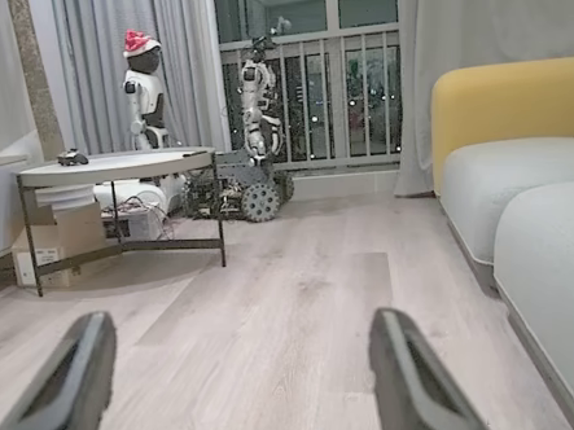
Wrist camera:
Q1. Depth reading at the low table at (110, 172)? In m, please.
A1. 2.23 meters

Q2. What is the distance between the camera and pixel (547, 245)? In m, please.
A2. 1.30 meters

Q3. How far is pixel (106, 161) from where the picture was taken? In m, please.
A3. 2.48 meters

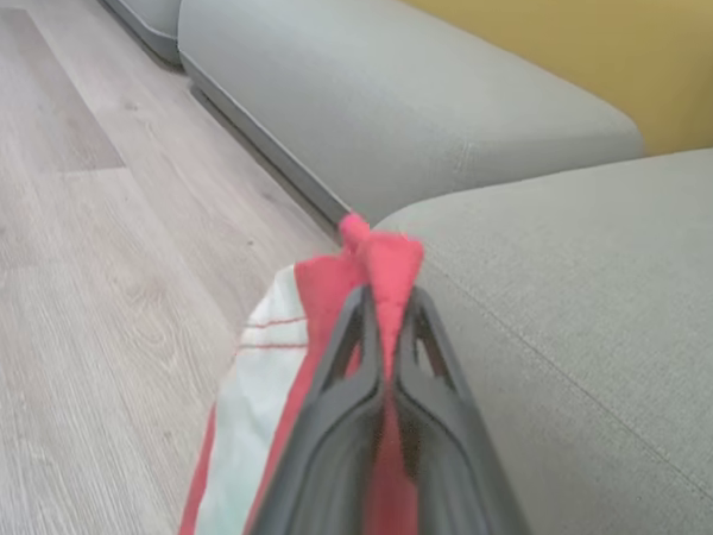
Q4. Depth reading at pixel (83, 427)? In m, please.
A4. 0.73 meters

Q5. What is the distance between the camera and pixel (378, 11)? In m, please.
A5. 1.34 meters

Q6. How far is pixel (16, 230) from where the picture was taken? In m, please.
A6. 1.01 meters

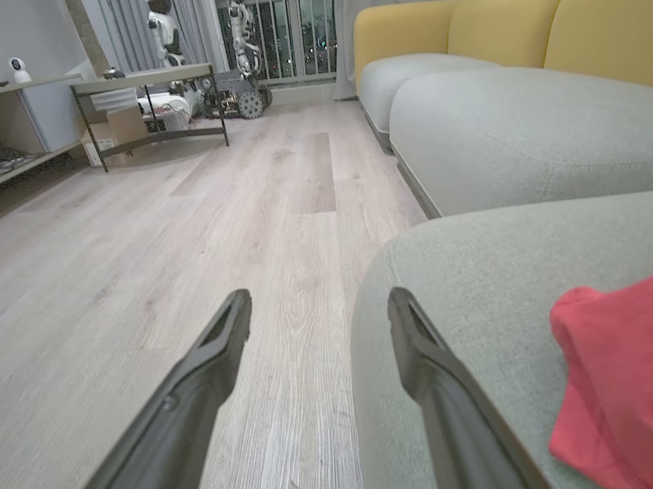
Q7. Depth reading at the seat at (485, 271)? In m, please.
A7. 0.28 meters

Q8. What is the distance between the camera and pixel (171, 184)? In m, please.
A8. 1.63 meters

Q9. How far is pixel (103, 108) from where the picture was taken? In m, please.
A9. 1.94 meters

